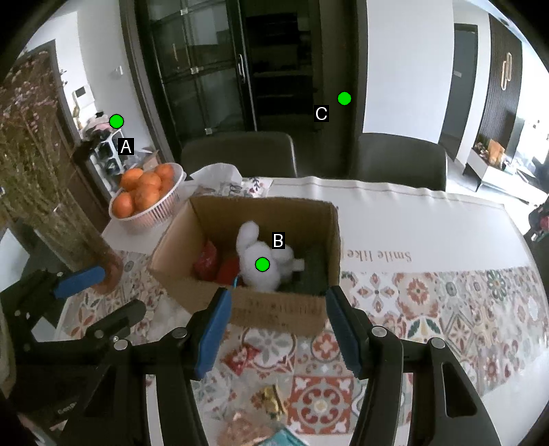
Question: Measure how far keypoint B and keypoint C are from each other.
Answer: 142.7 centimetres

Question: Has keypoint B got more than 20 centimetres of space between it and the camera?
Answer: Yes

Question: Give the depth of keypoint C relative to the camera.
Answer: 120.1 centimetres

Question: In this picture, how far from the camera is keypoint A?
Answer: 119.4 centimetres

